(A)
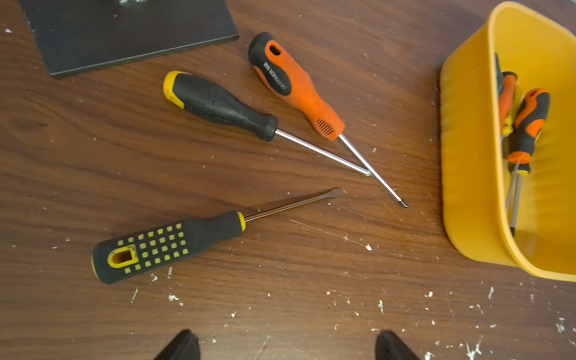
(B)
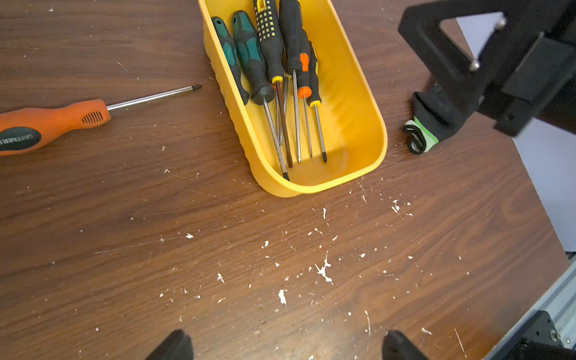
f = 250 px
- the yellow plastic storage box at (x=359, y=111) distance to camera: 12.7in
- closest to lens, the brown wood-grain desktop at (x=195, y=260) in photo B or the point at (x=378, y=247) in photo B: the brown wood-grain desktop at (x=195, y=260) in photo B
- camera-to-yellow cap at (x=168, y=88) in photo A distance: 7.2in
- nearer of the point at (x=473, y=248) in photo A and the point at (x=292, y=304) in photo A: the point at (x=292, y=304) in photo A
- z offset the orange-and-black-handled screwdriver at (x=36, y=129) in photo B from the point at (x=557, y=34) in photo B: 2.8in
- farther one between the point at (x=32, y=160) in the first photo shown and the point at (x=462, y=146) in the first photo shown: the point at (x=462, y=146) in the first photo shown
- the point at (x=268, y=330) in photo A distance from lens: 7.5in
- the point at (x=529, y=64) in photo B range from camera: 5.5in
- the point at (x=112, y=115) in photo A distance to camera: 7.3in
